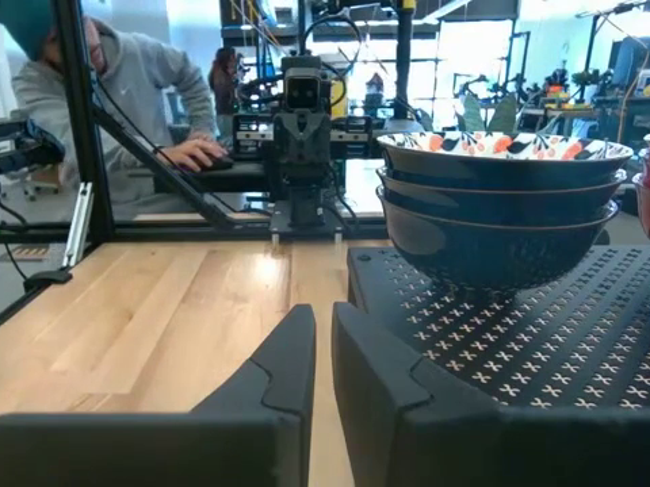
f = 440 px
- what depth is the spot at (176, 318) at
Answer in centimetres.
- 49.9 centimetres from the camera.
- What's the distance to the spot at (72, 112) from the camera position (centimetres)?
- Its depth is about 66.6 centimetres.
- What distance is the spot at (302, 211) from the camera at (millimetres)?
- Close to 759 millimetres.
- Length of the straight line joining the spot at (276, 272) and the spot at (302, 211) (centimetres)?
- My estimate is 16.4 centimetres.
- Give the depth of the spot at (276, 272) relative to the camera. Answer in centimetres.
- That's 63.0 centimetres.
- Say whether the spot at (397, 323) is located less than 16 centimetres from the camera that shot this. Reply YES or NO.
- NO
